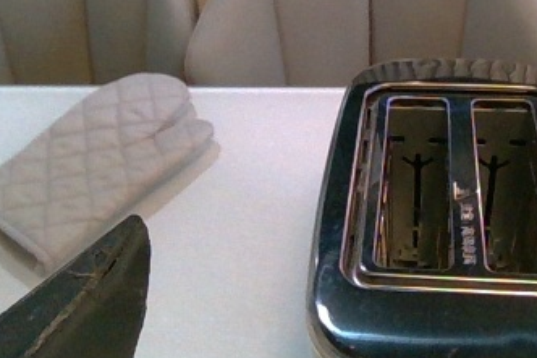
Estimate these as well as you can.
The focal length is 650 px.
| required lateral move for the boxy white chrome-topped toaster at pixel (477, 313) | right |
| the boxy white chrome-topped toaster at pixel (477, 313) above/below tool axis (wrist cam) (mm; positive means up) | -149 |
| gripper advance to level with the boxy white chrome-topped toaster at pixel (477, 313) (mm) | 118 |
